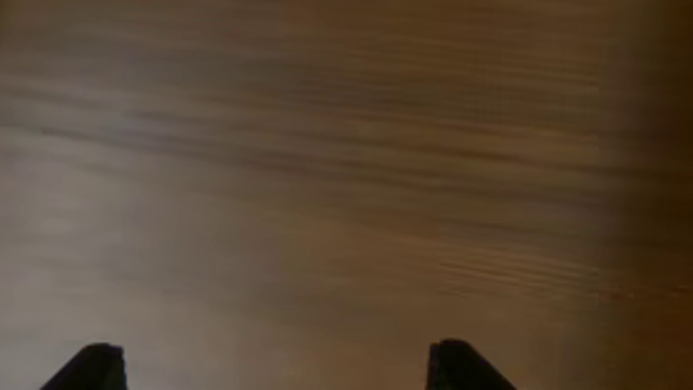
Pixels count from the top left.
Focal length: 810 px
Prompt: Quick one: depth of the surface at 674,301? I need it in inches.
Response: The surface at 674,301 sits about 8.6 inches away.

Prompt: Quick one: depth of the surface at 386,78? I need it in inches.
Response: The surface at 386,78 sits about 7.8 inches away.

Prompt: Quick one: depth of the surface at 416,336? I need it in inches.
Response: The surface at 416,336 sits about 9.7 inches away.

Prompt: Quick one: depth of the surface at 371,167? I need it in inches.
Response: The surface at 371,167 sits about 8.4 inches away.

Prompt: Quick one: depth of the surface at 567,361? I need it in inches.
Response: The surface at 567,361 sits about 9.4 inches away.

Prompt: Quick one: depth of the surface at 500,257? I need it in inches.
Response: The surface at 500,257 sits about 8.8 inches away.

